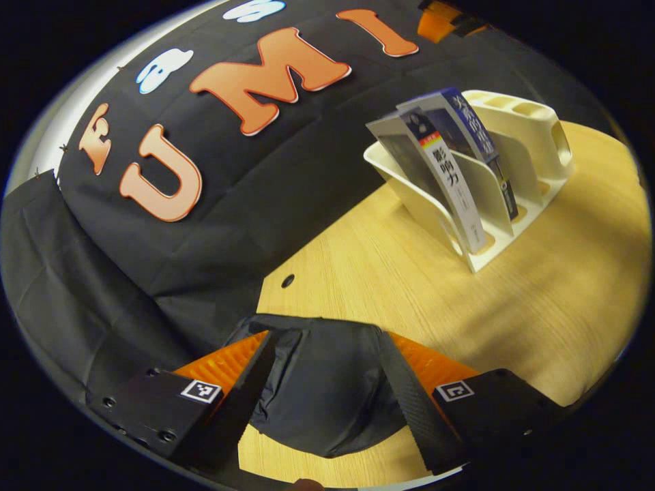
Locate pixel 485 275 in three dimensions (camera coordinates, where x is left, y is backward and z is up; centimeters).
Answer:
(-24.3, -26.9, -5.0)

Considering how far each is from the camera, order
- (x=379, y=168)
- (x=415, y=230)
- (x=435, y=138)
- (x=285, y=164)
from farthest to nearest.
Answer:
(x=285, y=164) → (x=415, y=230) → (x=379, y=168) → (x=435, y=138)

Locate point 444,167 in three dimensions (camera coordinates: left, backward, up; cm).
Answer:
(-14.3, -22.4, 10.9)

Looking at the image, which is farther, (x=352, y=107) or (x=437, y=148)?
(x=352, y=107)

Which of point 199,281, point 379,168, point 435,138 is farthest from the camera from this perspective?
point 199,281

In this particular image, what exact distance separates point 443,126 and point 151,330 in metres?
1.170

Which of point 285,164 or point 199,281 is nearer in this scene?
point 285,164

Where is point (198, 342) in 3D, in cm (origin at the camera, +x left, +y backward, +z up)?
(60.4, -80.1, -51.7)

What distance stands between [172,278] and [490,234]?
105.6cm

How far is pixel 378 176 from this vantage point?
681 mm

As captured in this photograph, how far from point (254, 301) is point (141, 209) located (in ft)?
2.139

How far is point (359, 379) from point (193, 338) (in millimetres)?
915

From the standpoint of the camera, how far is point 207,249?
2.376 feet

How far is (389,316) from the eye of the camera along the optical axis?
0.345 meters

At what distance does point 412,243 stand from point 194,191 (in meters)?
0.651

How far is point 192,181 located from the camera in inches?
22.19

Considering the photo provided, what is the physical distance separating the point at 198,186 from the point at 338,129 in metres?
0.472

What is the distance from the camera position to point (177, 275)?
29.66 inches

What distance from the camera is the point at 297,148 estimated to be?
1.866 feet

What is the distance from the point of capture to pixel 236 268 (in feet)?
2.612

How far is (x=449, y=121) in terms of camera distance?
0.727 feet

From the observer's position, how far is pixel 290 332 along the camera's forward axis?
406 millimetres
